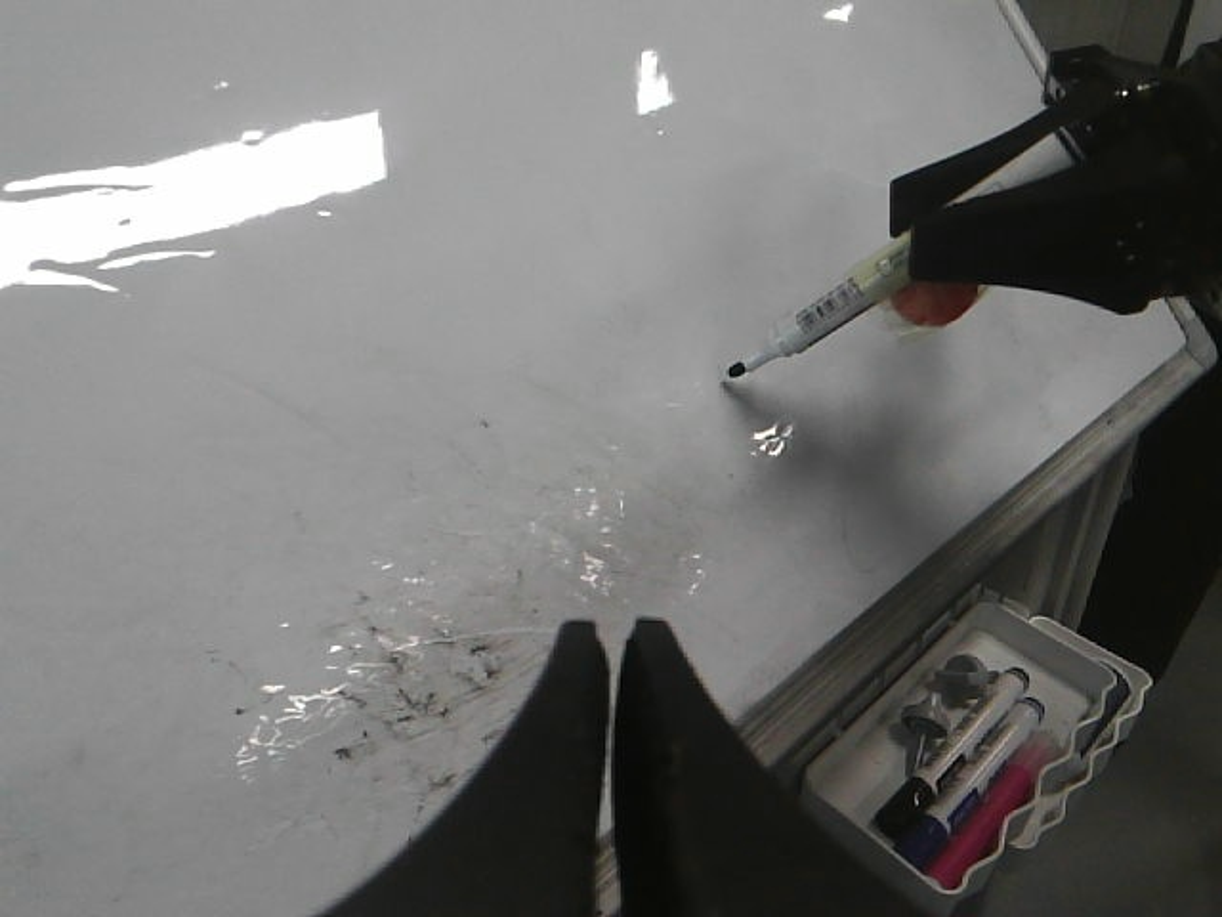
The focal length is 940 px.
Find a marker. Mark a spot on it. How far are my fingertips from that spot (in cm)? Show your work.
Where the fingertips would meet: at (608, 687), depth ≈ 11.6 cm
Marker: at (881, 276), depth ≈ 31.6 cm
Forward = object depth - fingertip depth = 31.6 - 11.6 = 20.0 cm
Right of the fingertips ≈ 9.0 cm
Down from the fingertips ≈ -8.1 cm
Straight-line distance = sqrt(forward^2 + right^2 + down^2) = sqrt(20.0^2 + 9.0^2 + (-8.1)^2) = 23.4 cm
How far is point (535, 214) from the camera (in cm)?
32.4
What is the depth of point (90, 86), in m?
0.254
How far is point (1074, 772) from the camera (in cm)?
50.5
